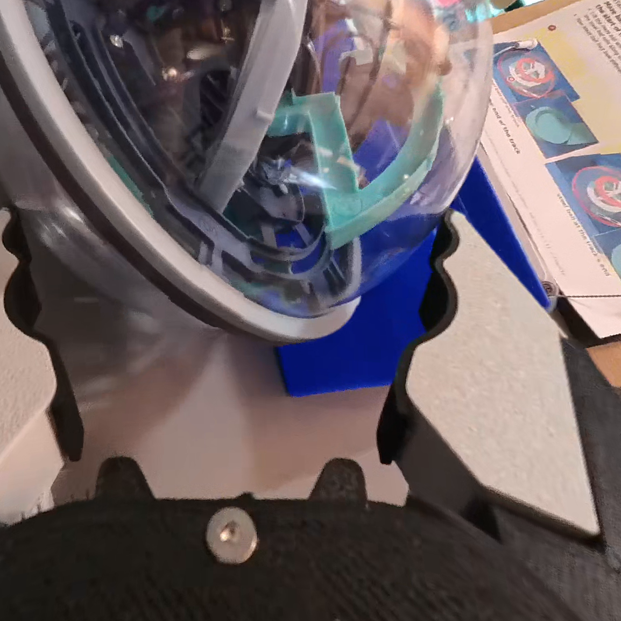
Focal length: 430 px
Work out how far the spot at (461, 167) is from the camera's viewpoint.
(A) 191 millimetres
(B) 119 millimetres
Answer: (B) 119 millimetres
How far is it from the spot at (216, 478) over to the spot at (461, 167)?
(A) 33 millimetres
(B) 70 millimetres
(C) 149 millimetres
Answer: (C) 149 millimetres
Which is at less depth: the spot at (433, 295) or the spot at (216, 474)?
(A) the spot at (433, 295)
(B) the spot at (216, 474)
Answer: (A) the spot at (433, 295)
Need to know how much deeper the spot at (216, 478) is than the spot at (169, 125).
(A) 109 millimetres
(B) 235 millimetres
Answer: (A) 109 millimetres
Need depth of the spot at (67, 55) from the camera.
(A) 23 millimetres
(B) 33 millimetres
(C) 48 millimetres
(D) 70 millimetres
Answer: (D) 70 millimetres
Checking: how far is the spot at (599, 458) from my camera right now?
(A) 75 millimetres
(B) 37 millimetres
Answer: (A) 75 millimetres
